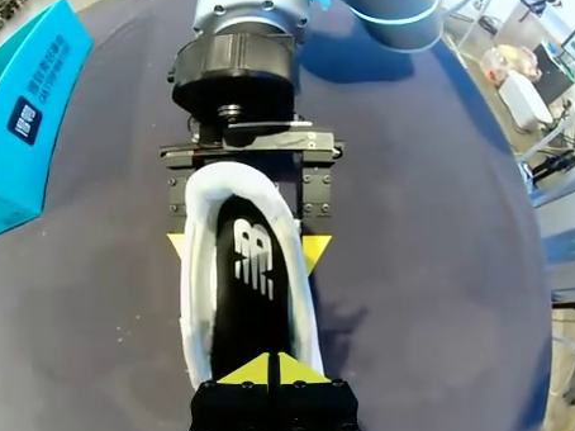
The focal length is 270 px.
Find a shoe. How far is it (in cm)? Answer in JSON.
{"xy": [245, 290], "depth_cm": 19.3}
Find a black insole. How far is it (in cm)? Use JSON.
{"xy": [250, 328], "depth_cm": 18.6}
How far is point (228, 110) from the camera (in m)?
0.127
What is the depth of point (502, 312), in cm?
21.9
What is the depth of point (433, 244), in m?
0.232
